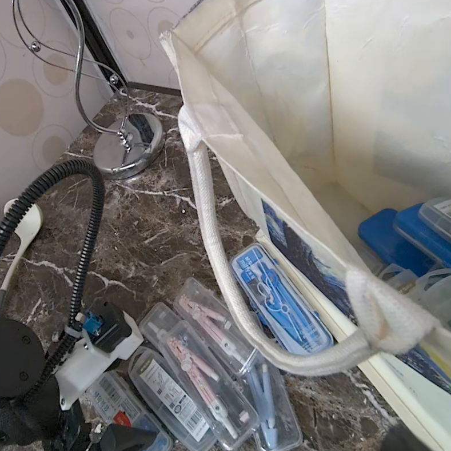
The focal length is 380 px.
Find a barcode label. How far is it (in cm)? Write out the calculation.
Position in the image: (175, 398)
Opposite edges: (146, 366), (205, 433)
Size in pixels = sqrt((205 - 146)^2 + (433 - 366)^2) = 89 px
Physical size ≈ 9.9 cm
Distance = focal length * physical size / size in pixels = 380 * 9.9 / 89 = 42.3 cm
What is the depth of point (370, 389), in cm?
38.0
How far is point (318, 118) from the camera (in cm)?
41.5
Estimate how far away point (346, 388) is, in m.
0.388
